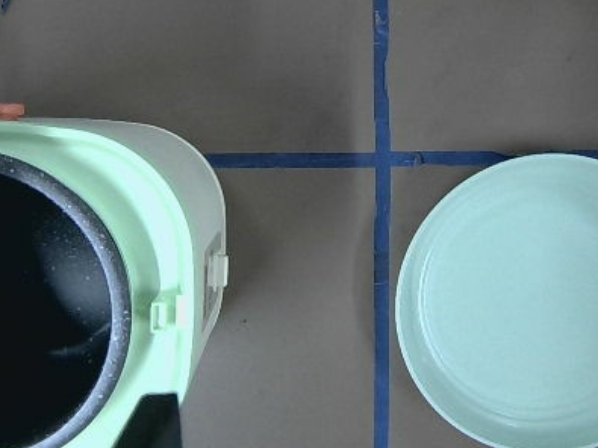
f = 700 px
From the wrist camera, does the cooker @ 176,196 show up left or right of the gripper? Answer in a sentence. Compared with the jaws, the cooker @ 176,196 is off to the left.
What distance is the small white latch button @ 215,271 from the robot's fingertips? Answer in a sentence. The distance from the fingertips to the small white latch button @ 215,271 is 23.0 cm.
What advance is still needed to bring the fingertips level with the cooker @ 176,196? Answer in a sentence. The approach depth from the fingertips to the cooker @ 176,196 is about 15.7 cm.
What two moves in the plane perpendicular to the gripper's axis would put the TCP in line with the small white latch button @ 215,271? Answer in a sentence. The alignment correction needed for the small white latch button @ 215,271 in the gripper's frame is 7.8 cm to the left and 2.7 cm down.
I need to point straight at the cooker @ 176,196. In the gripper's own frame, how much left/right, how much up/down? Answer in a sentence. Aligning the claw with the cooker @ 176,196 in the gripper's frame takes 8.5 cm to the left and 2.4 cm up.
